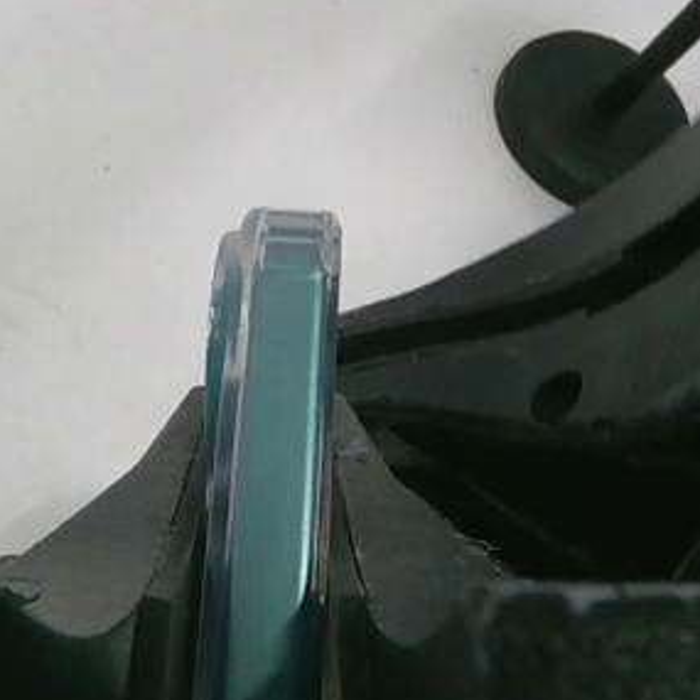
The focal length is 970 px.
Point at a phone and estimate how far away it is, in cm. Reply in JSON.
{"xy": [273, 507], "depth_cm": 9.0}
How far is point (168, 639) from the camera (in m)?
0.073
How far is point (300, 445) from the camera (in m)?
0.093
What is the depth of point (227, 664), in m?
0.083
